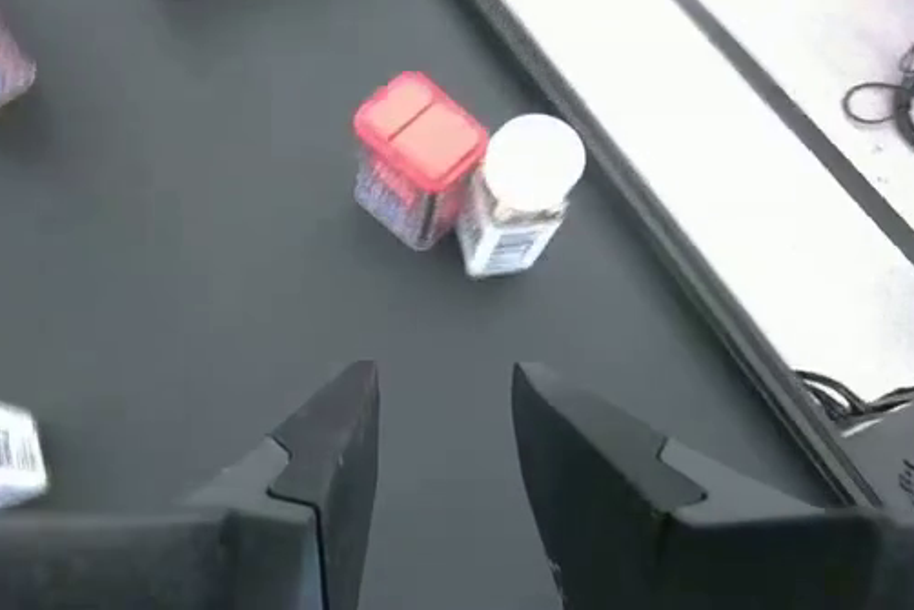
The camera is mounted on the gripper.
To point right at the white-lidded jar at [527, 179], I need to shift 6 centimeters right and 0 centimeters up.
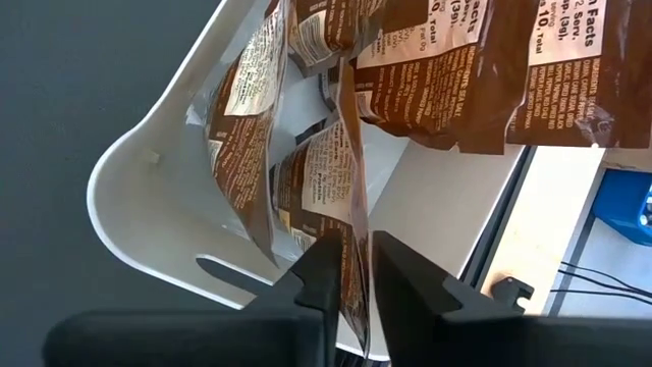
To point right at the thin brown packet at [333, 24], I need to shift 1 centimeter left and 7 centimeters up.
